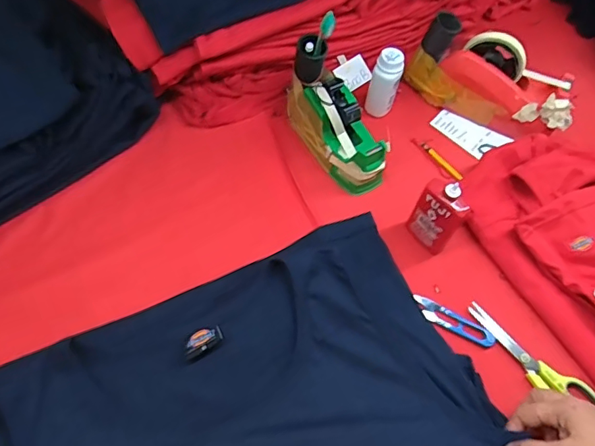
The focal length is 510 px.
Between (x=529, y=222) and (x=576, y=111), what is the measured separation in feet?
0.775

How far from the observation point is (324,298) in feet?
1.895

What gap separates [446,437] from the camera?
519mm

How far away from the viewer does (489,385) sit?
0.560m

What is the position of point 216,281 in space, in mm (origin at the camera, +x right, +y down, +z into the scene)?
(-91, 66, 576)

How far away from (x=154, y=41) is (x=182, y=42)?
4.1cm

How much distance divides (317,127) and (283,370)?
0.325 m

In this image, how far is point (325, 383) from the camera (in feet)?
1.765

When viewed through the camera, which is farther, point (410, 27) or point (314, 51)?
point (410, 27)

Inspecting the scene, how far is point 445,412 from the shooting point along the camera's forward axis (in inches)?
20.88

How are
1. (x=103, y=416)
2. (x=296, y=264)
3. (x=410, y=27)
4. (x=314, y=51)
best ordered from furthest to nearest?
(x=410, y=27), (x=314, y=51), (x=296, y=264), (x=103, y=416)

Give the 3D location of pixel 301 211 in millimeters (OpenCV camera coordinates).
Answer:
(5, -15, 656)

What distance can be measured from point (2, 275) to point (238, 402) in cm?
31.2

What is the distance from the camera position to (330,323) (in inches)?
22.33

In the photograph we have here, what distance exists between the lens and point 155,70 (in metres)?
0.659

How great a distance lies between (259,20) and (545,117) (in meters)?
0.416

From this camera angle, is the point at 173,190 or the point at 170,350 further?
the point at 173,190

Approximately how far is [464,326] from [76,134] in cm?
52.0

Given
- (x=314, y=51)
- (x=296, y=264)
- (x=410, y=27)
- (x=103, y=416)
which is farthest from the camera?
(x=410, y=27)

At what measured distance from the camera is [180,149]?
69.8 centimetres

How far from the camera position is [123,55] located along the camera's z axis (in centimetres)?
65.5

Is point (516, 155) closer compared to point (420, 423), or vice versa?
point (420, 423)

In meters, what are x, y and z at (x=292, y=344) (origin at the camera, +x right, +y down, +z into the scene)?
(-0.005, 0.132, 0.551)
